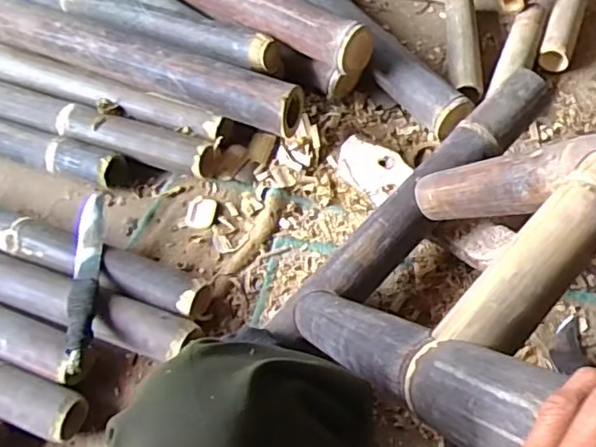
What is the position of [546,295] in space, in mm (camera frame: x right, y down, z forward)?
(176, 51, 384)

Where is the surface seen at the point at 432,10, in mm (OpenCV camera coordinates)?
(250, -389, 1052)

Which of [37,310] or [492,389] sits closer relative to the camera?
[492,389]

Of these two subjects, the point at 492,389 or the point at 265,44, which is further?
the point at 265,44

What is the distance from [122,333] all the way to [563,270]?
1.765 ft

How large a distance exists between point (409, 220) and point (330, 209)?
6.72 inches

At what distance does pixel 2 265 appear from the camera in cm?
80.3

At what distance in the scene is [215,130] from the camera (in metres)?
0.899

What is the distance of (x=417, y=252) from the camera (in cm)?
80.0

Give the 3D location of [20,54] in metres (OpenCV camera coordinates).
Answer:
(-0.438, -0.266, 0.982)

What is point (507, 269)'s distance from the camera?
0.390 m

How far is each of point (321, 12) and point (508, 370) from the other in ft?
2.293

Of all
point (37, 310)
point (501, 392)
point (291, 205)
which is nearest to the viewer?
point (501, 392)

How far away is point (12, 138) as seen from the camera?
0.918m

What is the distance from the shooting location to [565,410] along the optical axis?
8.76 inches

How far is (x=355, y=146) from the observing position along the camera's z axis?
84.5 cm

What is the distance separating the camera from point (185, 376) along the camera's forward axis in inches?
10.70

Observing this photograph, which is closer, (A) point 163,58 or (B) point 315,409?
(B) point 315,409

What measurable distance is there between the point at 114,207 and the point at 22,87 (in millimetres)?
264

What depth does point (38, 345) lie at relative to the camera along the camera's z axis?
0.750 metres

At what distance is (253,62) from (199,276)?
0.334 m

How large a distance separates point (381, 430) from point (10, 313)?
50.3 centimetres

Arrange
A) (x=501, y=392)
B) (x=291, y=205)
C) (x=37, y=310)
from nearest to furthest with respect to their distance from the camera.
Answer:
1. (x=501, y=392)
2. (x=37, y=310)
3. (x=291, y=205)
